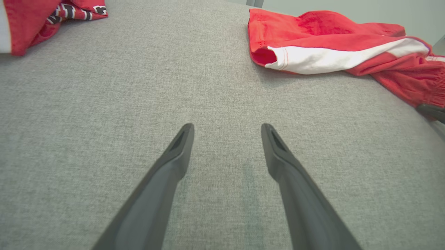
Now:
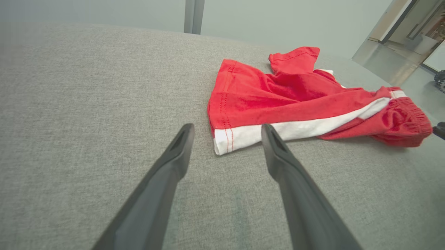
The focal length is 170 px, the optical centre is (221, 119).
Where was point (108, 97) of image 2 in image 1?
[207, 49]
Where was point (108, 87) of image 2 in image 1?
[205, 42]
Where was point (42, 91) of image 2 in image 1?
[154, 38]
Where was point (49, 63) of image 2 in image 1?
[154, 18]
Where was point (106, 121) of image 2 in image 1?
[209, 67]
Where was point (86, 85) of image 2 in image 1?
[187, 38]
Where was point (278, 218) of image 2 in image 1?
[365, 173]
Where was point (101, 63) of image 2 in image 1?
[195, 22]
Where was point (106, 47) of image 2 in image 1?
[196, 11]
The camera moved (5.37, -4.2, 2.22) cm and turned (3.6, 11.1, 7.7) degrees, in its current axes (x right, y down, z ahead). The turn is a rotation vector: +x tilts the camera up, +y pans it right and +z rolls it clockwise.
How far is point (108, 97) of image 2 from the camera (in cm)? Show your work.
In image 1: (207, 49)
Lens distortion: small
With the camera's turn undone = (207, 49) rotated by (-3.6, -11.1, -7.7) degrees = (165, 63)
Parallax in x = 165 - 108 = 57 px
Pixels from centre = 165 - 221 = -56 px
Depth = (focal length × move right - pixels from centre × move ahead) / parallax = (170 × 5.37 - (-56) × 2.22) / 57 = (912.9 - (-124.32)) / 57 = 1037.22 / 57 = 18.2 cm
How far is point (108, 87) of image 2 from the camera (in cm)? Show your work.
In image 1: (205, 42)
Lens distortion: small
With the camera's turn undone = (205, 42) rotated by (-3.6, -11.1, -7.7) degrees = (162, 57)
Parallax in x = 162 - 108 = 54 px
Pixels from centre = 162 - 221 = -59 px
Depth = (focal length × move right - pixels from centre × move ahead) / parallax = (170 × 5.37 - (-59) × 2.22) / 54 = (912.9 - (-130.98)) / 54 = 1043.88 / 54 = 19.3 cm
